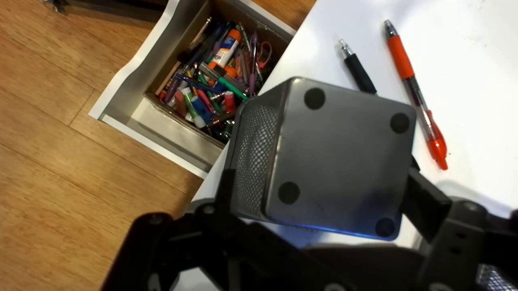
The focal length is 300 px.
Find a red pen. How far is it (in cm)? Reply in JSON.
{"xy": [436, 142], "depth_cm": 26.7}
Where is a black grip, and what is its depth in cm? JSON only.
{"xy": [364, 83], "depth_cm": 25.6}
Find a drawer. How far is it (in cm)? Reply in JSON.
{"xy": [126, 108], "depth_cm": 55.9}
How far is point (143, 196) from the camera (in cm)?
98.8
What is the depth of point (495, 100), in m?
0.286
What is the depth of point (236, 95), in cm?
59.3
